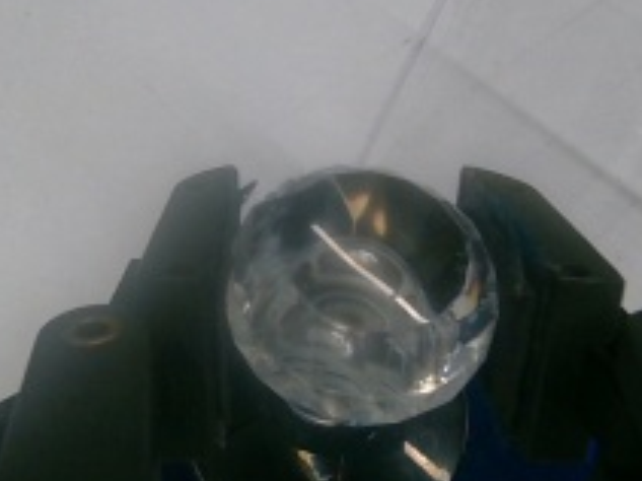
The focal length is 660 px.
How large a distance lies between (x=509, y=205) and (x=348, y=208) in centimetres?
2.3

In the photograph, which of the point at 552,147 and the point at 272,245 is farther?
the point at 552,147

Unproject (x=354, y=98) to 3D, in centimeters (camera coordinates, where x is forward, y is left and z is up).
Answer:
(20.7, -1.0, 4.5)

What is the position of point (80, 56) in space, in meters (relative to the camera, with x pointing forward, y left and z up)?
(0.207, 0.078, 0.059)

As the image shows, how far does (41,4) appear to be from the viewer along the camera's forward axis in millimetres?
220

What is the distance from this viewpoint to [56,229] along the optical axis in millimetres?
171

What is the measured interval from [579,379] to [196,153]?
133mm

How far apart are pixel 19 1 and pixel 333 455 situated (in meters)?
0.197

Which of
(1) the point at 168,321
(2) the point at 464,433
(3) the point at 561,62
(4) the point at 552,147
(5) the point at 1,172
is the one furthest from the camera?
(3) the point at 561,62

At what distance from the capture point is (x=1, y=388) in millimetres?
146

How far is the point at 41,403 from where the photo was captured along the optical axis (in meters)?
0.062

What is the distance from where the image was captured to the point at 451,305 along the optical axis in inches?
3.40

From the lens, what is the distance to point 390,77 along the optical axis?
214mm

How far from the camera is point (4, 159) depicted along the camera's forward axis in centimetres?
18.2

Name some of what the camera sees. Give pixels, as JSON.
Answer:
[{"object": "faceted clear glass knob", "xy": [357, 293]}]

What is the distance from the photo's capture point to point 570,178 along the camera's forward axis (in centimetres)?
19.7

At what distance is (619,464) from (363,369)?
0.030 m

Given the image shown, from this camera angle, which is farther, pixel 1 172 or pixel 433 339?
pixel 1 172
